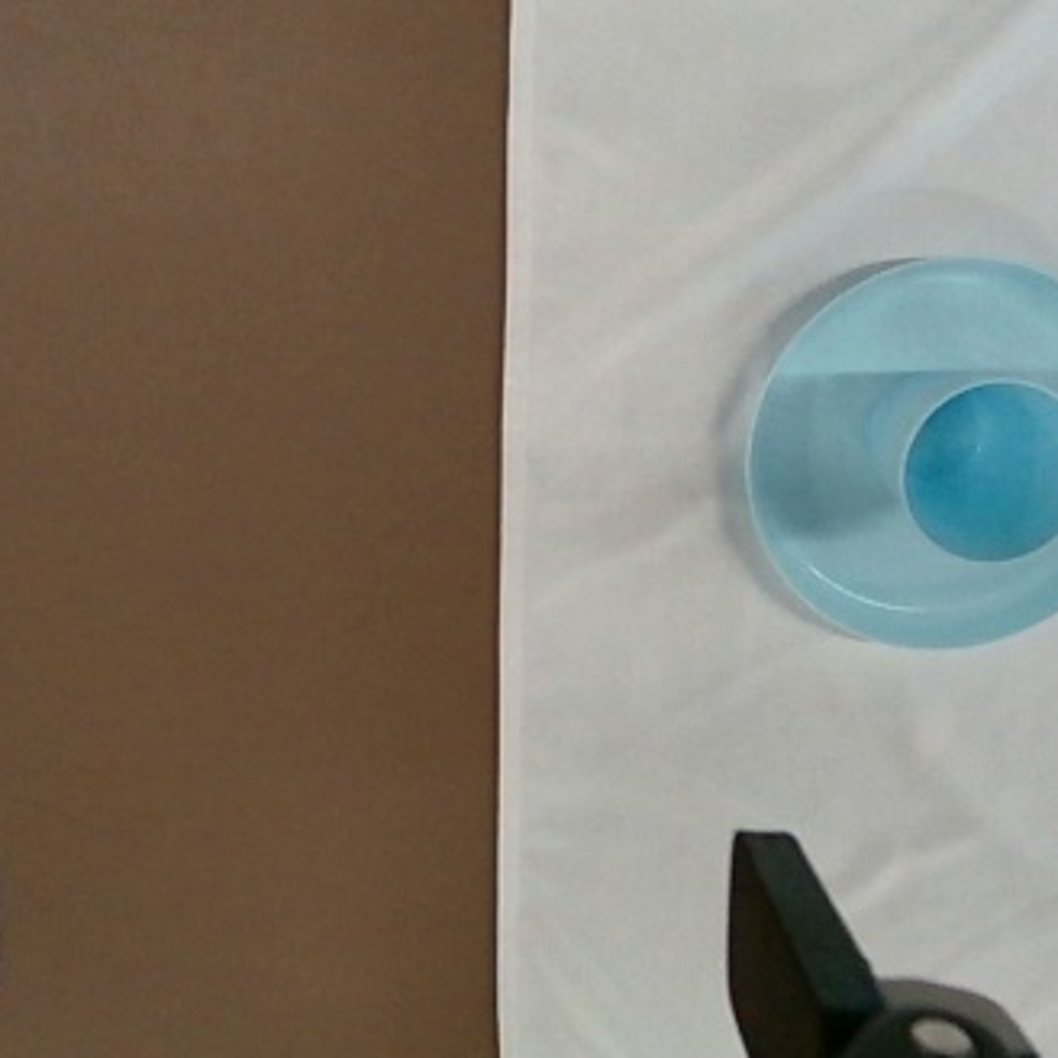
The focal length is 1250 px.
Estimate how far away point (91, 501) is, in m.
0.60
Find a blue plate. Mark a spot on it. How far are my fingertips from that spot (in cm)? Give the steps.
Where the fingertips would meet: pixel (360, 902), depth ≈ 16.4 cm
Blue plate: pixel (940, 320), depth ≈ 56.6 cm
Ahead = object depth - fingertip depth = 56.6 - 16.4 = 40.2 cm
Right of the fingertips ≈ 23.8 cm
Down from the fingertips ≈ -11.2 cm
Straight-line distance = sqrt(ahead^2 + right^2 + down^2) = sqrt(40.2^2 + 23.8^2 + (-11.2)^2) = 48.0 cm
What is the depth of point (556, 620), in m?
0.61
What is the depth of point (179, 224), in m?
0.57
